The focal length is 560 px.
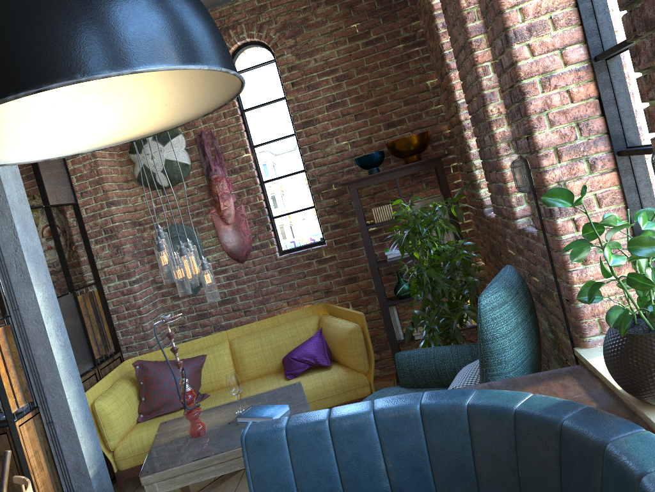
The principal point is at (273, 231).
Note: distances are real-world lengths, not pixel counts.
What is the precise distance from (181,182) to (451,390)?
3235mm

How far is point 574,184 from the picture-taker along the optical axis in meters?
2.05

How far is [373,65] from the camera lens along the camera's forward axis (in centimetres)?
438

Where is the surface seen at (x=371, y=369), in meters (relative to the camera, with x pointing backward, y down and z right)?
(-3.92, 0.96, 0.68)

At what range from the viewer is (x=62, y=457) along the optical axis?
139 inches

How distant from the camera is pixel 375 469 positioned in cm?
203

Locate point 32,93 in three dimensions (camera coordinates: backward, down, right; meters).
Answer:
(-0.69, -0.17, -0.30)

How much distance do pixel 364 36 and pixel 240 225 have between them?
178 centimetres

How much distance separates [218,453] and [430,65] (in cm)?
315

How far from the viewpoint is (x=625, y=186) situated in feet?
6.58

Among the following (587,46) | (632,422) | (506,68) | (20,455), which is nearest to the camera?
(632,422)

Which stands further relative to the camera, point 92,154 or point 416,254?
point 92,154

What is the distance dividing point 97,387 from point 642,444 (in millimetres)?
3407

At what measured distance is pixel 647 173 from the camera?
6.22ft

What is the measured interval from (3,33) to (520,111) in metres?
1.92

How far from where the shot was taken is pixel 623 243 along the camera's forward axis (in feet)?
6.68

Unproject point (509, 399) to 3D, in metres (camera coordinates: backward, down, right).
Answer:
(-1.86, 0.55, 0.78)

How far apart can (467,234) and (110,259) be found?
112 inches

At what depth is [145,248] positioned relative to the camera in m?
4.90

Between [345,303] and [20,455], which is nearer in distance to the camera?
[20,455]

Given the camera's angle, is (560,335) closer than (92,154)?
Yes

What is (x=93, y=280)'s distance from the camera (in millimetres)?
4648

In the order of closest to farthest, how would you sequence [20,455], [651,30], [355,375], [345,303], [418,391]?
[651,30] < [418,391] < [20,455] < [355,375] < [345,303]
